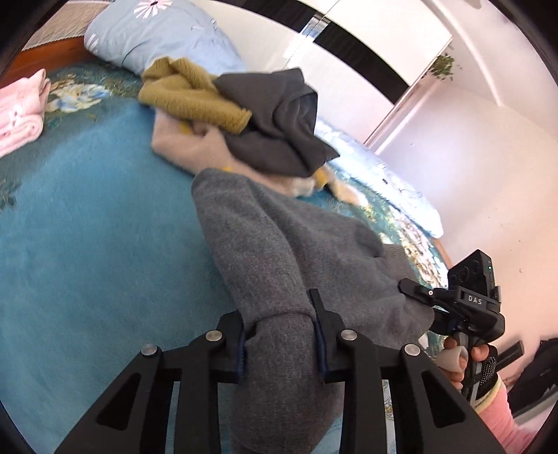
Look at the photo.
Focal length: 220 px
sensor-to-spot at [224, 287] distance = 7.5 in.
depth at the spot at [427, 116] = 93.9 in.
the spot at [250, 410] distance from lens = 2.5 in.
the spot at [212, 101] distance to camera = 10.9 in.
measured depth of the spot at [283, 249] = 4.3 in.
